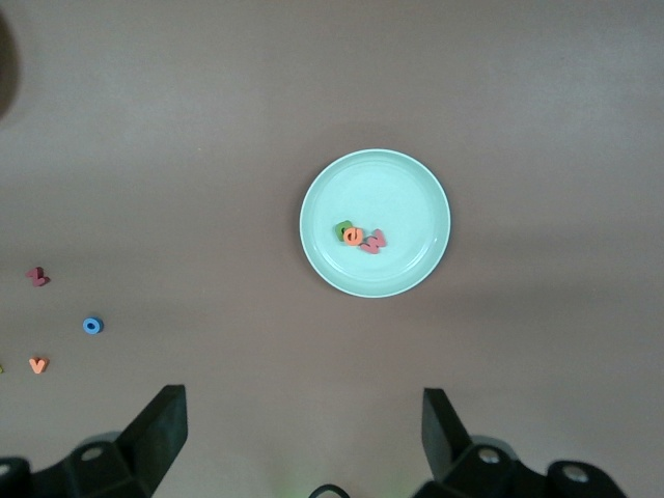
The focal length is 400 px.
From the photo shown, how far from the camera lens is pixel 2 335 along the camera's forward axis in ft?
1.977

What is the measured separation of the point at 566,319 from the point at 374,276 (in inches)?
11.38

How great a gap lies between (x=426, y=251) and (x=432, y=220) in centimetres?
4.3

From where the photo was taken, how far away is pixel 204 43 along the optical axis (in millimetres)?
502

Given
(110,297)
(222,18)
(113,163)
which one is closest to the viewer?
(222,18)

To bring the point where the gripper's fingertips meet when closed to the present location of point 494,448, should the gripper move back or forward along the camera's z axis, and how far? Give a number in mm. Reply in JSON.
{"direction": "back", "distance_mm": 57}

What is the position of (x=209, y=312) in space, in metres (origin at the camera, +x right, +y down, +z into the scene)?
(-0.184, 0.091, 0.588)

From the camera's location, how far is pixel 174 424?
140 mm

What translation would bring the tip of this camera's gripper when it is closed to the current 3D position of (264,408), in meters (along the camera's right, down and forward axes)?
(-0.099, 0.186, 0.459)

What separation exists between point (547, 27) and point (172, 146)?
0.499 metres

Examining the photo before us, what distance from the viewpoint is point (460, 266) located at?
0.562m

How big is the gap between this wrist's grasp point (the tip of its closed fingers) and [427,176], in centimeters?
40.5

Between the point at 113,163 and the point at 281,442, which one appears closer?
the point at 113,163

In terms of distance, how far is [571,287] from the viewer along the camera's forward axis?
22.30 inches

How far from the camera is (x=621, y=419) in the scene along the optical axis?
2.009 feet

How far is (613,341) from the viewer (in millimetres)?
583

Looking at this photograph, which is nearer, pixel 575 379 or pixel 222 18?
pixel 222 18

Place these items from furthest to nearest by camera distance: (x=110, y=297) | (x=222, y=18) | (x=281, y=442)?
(x=281, y=442)
(x=110, y=297)
(x=222, y=18)

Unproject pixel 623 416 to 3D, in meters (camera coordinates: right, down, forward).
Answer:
(0.443, 0.255, 0.611)

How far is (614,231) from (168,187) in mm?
614

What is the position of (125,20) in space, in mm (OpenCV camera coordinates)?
(-262, -289, 498)

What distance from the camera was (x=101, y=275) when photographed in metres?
0.577

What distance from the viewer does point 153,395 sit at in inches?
24.50

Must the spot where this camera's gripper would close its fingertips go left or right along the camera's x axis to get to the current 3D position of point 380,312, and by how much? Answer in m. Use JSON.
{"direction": "right", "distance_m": 0.077}

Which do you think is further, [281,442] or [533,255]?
[281,442]

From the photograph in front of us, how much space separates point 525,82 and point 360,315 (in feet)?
1.241

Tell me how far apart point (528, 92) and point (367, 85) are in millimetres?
205
